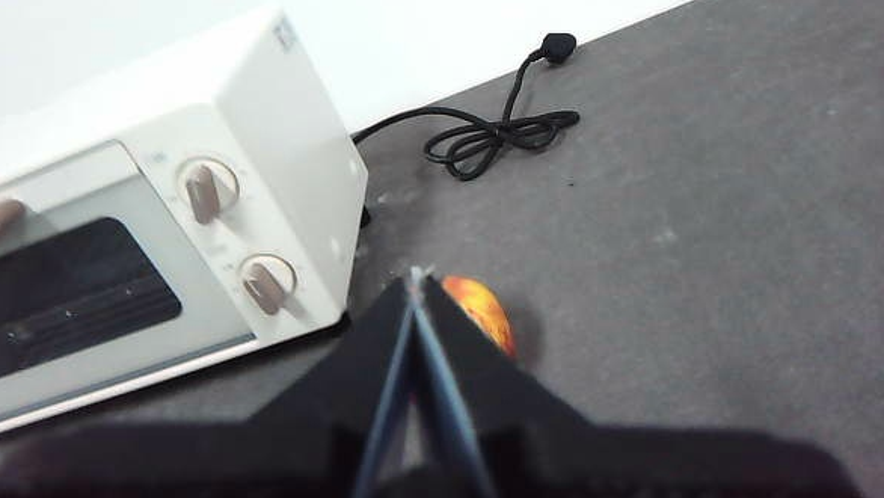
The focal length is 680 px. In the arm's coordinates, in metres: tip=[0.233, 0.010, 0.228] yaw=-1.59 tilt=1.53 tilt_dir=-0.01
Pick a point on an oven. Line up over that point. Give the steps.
Oven: at (135, 225)
Spot straight below the gripper: below the image
Error right in the image ≈ -0.209 m
Error up in the image ≈ 0.262 m
Image right, in the arm's axes = (cos(yaw), sin(yaw)) = (cos(-1.59), sin(-1.59)) = (-0.019, -1.000)
Image up, in the arm's axes = (-sin(yaw), cos(yaw)) = (1.000, -0.019)
Move = error right * image right + error up * image up = -0.209 * (-0.019, -1.000) + 0.262 * (1.000, -0.019) = (0.266, 0.204) m
Goal = tip + move = (0.233, 0.010) + (0.266, 0.204) = (0.499, 0.214) m
Distance to move = sqrt(0.266^2 + 0.204^2) = 0.335 m
Lined up to begin with (within 0.02 m)? 0.335 >= 0.02, so no
